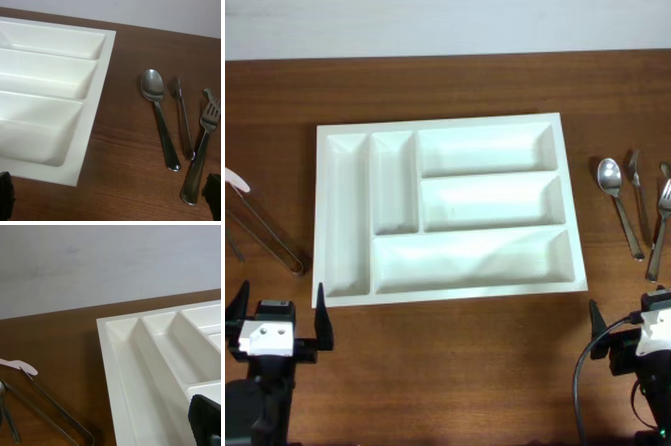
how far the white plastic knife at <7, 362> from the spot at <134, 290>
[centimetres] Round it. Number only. 40
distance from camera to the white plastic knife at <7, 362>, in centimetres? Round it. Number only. 41
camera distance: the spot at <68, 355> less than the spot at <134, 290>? Yep.
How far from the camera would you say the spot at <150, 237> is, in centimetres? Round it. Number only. 54
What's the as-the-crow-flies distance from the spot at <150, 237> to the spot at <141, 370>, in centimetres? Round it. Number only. 38
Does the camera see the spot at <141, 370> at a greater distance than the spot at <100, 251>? Nope.
